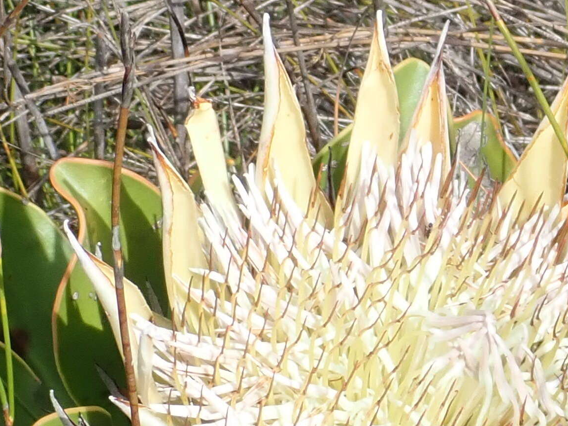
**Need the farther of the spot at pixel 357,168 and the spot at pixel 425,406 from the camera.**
the spot at pixel 357,168

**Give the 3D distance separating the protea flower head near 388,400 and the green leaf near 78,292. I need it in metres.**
0.094m

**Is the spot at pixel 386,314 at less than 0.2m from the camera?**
no

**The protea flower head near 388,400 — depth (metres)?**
0.357m

